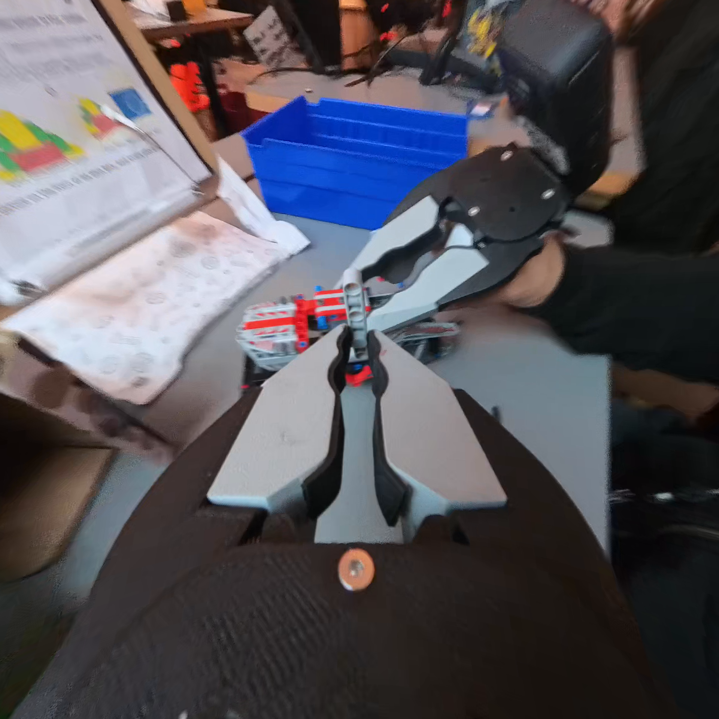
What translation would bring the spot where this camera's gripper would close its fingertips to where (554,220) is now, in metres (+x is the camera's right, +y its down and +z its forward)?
(0.119, -0.070, 0.030)

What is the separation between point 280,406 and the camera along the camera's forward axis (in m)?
0.088

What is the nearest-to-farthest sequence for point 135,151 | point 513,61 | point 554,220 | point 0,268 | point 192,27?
1. point 513,61
2. point 554,220
3. point 0,268
4. point 135,151
5. point 192,27

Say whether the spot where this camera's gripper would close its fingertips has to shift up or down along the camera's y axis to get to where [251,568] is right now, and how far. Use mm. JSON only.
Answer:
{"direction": "down", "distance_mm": 50}

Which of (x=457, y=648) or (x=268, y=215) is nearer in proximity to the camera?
(x=457, y=648)

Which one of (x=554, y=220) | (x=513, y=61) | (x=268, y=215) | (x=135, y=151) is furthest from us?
(x=268, y=215)

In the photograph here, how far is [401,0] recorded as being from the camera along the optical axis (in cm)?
286.1

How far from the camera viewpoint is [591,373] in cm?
31.0

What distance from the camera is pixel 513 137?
526 millimetres

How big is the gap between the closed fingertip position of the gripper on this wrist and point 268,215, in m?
0.375

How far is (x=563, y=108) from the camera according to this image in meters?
0.127

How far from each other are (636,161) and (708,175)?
54.1cm

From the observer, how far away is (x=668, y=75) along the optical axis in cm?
77.0

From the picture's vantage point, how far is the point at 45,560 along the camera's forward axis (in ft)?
0.616

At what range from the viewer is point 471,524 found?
0.197ft

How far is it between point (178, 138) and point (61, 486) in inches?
14.29

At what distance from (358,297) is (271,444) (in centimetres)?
7.0

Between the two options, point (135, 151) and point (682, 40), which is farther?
point (682, 40)

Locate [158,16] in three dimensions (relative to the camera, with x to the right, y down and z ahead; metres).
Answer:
(-0.947, -1.621, 1.425)

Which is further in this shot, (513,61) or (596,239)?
(596,239)

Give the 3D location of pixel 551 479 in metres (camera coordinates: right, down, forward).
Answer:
(0.043, 0.027, 0.068)

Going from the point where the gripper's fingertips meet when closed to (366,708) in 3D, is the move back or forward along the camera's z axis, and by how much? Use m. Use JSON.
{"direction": "back", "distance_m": 0.115}

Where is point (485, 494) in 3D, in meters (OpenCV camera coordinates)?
(0.027, 0.029, 0.065)

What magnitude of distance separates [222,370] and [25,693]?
0.213 meters

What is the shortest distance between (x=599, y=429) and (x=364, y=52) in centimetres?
103.1

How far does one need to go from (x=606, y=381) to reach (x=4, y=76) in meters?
0.585

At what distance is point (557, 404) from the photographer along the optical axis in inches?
11.22
